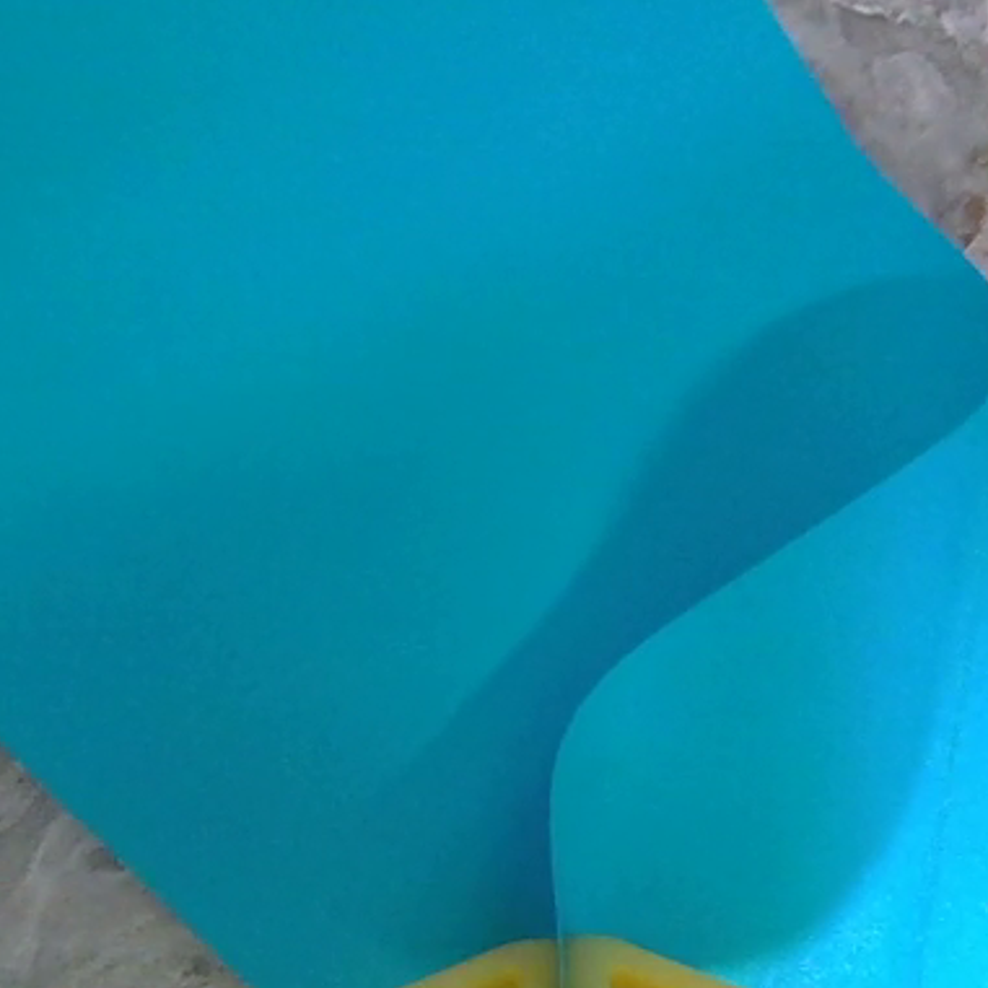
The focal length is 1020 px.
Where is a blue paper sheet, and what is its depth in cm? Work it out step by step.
Location: (392, 429)
Endpoints: (143, 876), (852, 140)
Size in the image = √((852 - 143)² + (876 - 140)²) = 1022 px
Physical size ≈ 9.8 cm
Distance from the camera = focal length × physical size / size in the image = 1020 × 9.8 / 1022 = 9.8 cm
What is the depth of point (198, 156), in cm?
8.5
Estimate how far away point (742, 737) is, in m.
0.103
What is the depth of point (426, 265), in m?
0.092
